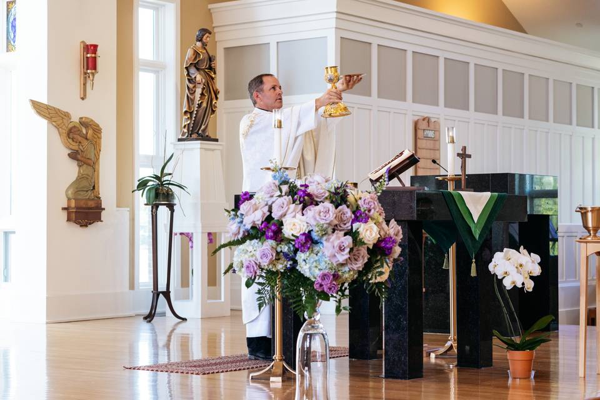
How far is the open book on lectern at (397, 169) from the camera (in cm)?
904.1
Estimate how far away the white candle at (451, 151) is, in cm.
907.7
